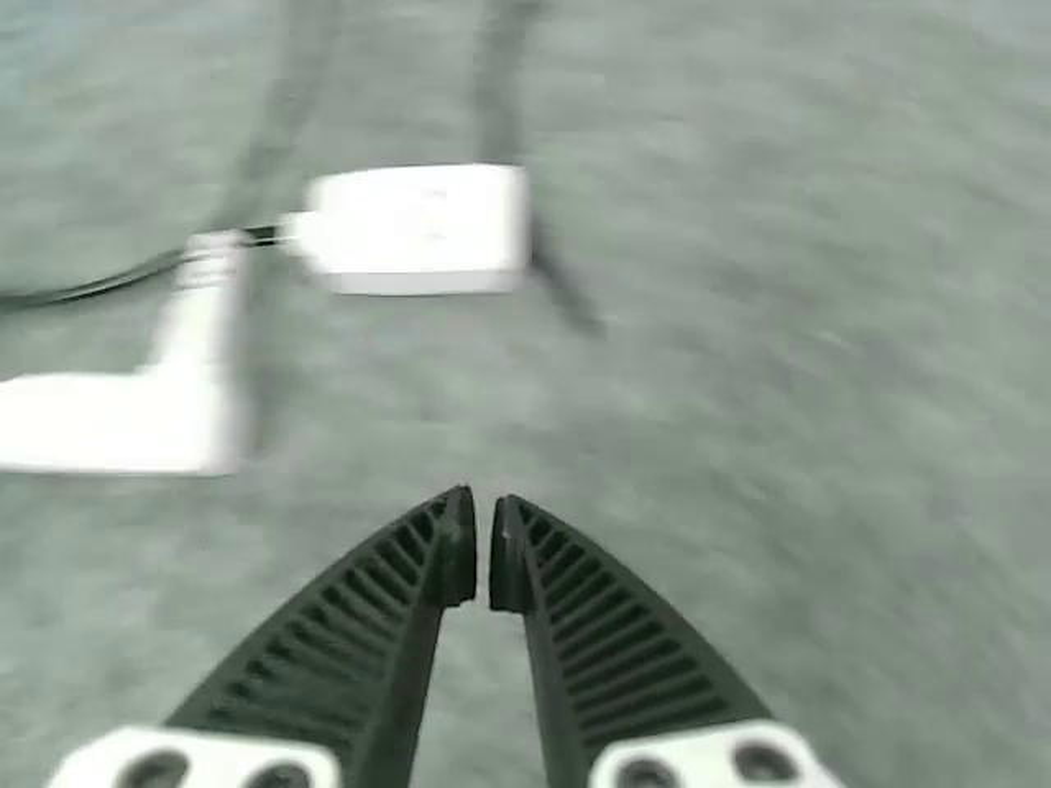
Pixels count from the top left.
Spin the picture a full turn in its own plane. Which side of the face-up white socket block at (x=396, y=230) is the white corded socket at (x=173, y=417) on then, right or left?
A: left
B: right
A
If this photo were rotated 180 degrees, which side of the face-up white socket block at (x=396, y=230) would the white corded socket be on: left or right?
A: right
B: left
A
